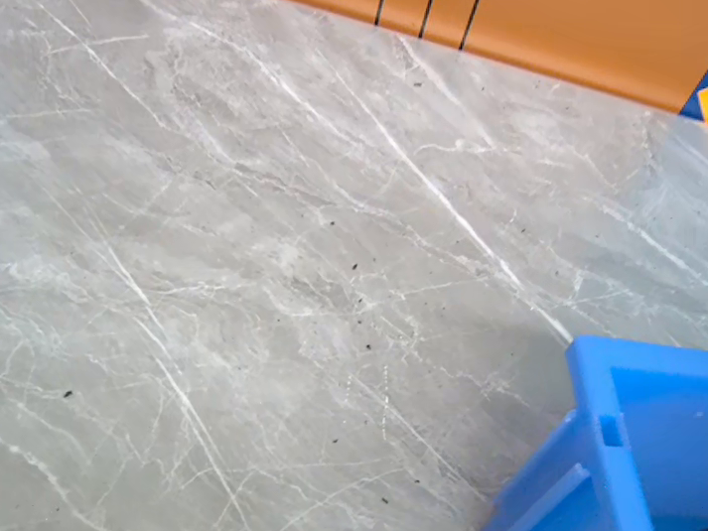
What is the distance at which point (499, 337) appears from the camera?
0.38 m

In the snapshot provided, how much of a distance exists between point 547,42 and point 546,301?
0.871 feet

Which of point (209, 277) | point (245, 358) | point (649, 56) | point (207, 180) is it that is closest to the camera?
point (245, 358)

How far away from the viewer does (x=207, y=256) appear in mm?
370

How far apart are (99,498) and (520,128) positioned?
378 millimetres

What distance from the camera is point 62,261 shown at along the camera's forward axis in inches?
13.73

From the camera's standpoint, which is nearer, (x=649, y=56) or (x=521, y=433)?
(x=521, y=433)

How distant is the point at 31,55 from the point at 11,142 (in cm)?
7.5

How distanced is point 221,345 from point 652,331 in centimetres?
26.2

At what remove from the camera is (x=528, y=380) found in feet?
1.19

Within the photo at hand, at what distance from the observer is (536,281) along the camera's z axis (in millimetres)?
414

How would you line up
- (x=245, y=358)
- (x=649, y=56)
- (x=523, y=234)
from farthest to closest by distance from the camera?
(x=649, y=56)
(x=523, y=234)
(x=245, y=358)

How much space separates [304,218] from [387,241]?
0.167ft

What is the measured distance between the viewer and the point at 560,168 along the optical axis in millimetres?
490

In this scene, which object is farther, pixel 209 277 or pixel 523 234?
pixel 523 234

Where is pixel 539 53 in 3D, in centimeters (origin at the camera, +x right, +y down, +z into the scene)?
(15.7, -16.1, 59.3)

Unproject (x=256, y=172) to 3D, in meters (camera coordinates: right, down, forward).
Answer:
(-0.058, -0.049, 0.420)

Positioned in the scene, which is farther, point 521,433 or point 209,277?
point 209,277

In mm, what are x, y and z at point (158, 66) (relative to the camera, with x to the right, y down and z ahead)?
(-126, -115, 462)

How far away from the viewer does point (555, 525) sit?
0.24m

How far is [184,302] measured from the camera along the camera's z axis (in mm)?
348

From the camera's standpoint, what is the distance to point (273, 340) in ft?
1.13

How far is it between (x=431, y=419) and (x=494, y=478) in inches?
1.65
